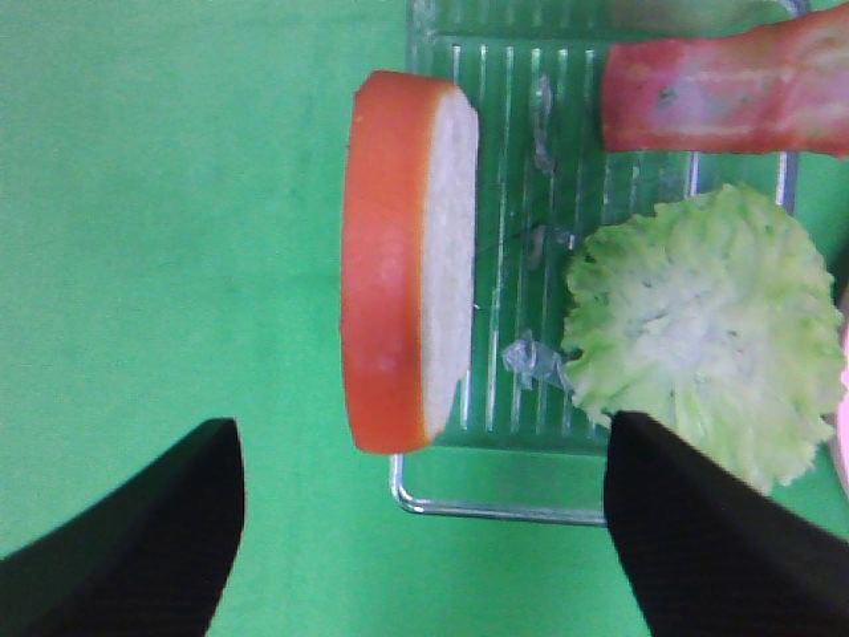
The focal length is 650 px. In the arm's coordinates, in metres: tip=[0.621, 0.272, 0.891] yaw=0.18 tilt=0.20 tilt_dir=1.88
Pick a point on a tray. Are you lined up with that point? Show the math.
Tray: pixel (518, 454)
Spot straight below the gripper: (422, 403)
Error right in the picture ≈ 0.043 m
Error up in the picture ≈ -0.067 m
Picture right, in the arm's axes = (cos(yaw), sin(yaw)) = (cos(0.18), sin(0.18)) = (0.984, 0.179)
Picture up, in the arm's axes = (-sin(yaw), cos(yaw)) = (-0.179, 0.984)
Move = error right × picture right + error up × picture up = 0.043 × (0.984, 0.179) + (-0.067) × (-0.179, 0.984) = (0.054, -0.058) m
Goal = tip + move = (0.621, 0.272) + (0.054, -0.058) = (0.675, 0.214) m
Distance to move = √(0.054² + (-0.058)²) = 0.079 m
Lined up (within 0.02 m)? 0.079 ≥ 0.02, so no
